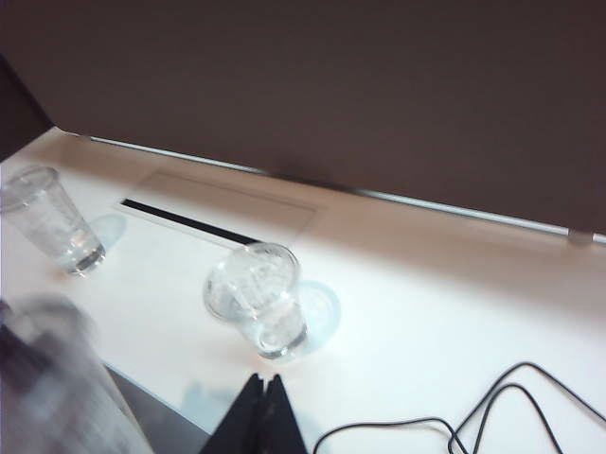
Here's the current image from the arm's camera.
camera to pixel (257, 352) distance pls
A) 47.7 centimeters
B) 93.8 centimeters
A
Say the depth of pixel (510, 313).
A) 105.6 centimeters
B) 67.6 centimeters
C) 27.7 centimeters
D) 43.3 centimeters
D
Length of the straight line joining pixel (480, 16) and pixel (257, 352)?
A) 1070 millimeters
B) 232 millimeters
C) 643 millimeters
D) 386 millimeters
D
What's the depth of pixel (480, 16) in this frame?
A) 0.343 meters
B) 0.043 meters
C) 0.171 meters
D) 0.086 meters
A
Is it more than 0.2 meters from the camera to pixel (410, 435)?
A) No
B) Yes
B
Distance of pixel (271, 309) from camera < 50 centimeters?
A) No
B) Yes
B
